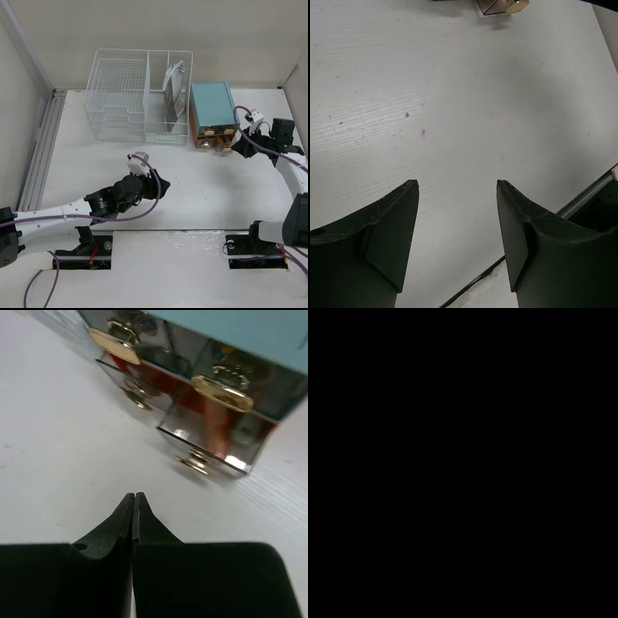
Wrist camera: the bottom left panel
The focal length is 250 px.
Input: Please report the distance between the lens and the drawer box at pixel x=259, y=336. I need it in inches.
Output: Close to 4.7 inches.
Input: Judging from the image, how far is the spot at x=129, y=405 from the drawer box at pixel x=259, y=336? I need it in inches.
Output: Best guess: 7.3 inches.
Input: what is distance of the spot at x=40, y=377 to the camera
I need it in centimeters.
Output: It's roughly 32.0 centimeters from the lens.
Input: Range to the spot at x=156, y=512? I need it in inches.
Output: About 10.5 inches.
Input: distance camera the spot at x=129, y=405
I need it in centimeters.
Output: About 28.8 centimeters.
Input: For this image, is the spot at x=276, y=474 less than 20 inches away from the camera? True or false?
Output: True.
